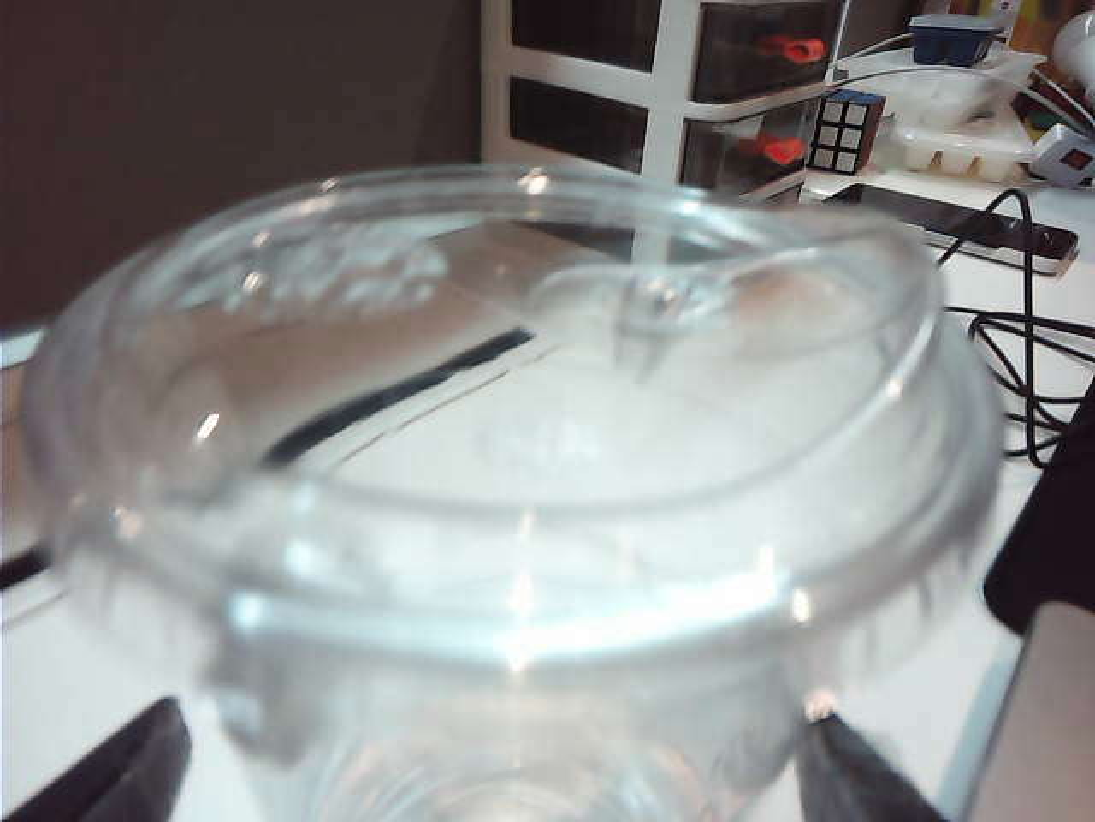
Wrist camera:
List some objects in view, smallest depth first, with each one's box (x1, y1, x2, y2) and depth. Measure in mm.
black object: [0, 543, 50, 591]; 243 mm
black object: [984, 382, 1095, 634]; 262 mm
black object: [263, 329, 532, 466]; 316 mm
black cable: [936, 188, 1095, 469]; 340 mm
black smartphone: [825, 183, 1078, 276]; 523 mm
rubik's cube: [808, 89, 885, 175]; 651 mm
blue plastic container: [909, 14, 1003, 67]; 679 mm

